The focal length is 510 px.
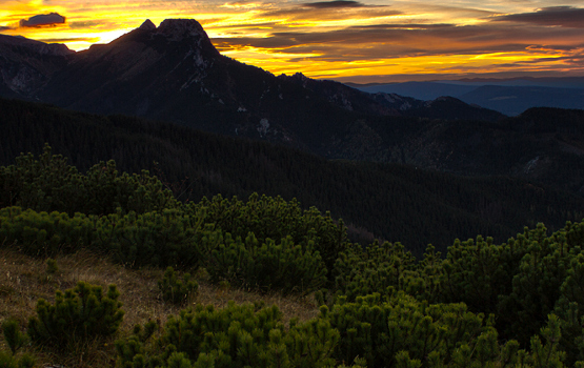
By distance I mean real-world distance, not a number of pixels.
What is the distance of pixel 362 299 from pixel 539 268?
330 cm

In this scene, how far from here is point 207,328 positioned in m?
4.85

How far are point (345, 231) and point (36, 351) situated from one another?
10207 millimetres

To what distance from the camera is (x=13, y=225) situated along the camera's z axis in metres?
9.34

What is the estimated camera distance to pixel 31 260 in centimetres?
884

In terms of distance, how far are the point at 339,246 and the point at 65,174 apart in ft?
24.4

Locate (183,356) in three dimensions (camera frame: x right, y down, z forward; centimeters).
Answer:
(-85, 134, 403)

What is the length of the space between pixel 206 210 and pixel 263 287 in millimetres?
3742

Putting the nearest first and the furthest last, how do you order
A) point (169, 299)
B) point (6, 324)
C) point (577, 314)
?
point (6, 324) → point (577, 314) → point (169, 299)

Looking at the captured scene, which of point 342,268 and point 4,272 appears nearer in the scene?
point 4,272

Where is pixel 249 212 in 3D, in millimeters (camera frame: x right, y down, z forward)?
(-1093, 735, 13176)

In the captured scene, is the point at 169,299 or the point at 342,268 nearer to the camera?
the point at 169,299

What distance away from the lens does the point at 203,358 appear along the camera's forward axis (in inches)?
157

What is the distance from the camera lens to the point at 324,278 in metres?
10.9

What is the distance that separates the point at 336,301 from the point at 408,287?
8.57 ft

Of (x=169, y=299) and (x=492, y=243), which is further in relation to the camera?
(x=492, y=243)

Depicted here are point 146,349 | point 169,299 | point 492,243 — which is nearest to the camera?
point 146,349

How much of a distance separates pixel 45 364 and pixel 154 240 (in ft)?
16.4

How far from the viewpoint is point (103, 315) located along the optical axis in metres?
5.52

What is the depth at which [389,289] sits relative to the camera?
26.0ft

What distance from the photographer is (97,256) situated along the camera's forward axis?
1003 cm

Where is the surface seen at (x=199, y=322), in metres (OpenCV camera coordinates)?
(-0.88, 1.30, 4.86)

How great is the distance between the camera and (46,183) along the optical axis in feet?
41.9
